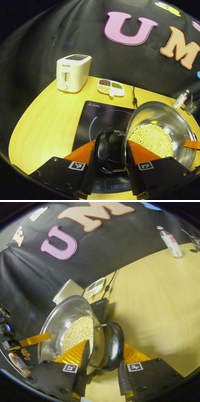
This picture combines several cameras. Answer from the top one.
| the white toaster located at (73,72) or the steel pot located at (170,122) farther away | white toaster |
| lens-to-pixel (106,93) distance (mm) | 448 |
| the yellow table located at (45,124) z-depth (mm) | 227 |
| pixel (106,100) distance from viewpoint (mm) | 405 |
